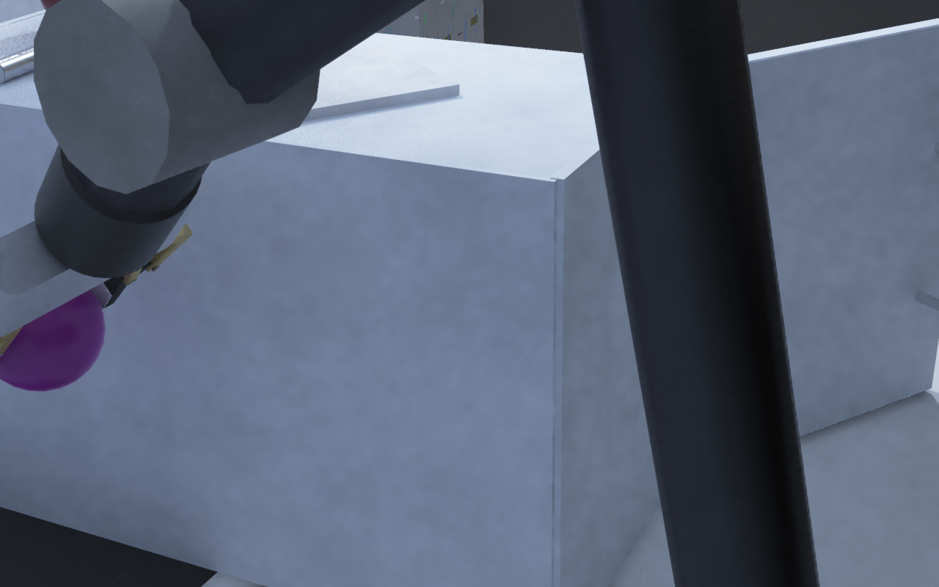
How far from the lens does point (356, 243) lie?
69.6 cm

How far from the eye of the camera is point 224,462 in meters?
0.80

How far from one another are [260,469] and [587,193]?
0.27 m

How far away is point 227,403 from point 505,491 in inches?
7.06

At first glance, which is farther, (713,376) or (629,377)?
(629,377)

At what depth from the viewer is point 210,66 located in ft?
1.44

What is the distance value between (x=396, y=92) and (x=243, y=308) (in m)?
0.15

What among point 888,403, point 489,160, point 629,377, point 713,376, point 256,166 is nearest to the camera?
point 713,376

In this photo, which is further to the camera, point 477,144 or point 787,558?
point 477,144

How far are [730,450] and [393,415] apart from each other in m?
0.31

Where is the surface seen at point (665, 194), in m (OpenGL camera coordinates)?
(0.062, 0.031, -0.423)

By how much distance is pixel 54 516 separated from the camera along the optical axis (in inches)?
35.21

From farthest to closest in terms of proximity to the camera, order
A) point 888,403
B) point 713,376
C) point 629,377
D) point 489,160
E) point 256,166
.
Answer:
point 888,403, point 629,377, point 256,166, point 489,160, point 713,376

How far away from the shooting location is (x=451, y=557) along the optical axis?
753mm

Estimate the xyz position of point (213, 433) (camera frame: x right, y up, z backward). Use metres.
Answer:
(-0.153, -0.083, -0.798)

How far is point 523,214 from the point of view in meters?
0.65

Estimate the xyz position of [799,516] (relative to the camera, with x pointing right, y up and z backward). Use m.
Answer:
(0.115, -0.078, -0.466)

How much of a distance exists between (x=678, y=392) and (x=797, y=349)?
1.695ft

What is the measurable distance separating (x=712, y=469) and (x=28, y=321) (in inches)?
13.04

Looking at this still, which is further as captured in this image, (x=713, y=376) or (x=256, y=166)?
(x=256, y=166)

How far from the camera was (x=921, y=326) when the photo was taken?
3.283ft

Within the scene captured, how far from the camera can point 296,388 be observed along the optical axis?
2.475 feet

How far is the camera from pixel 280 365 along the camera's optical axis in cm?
75.3
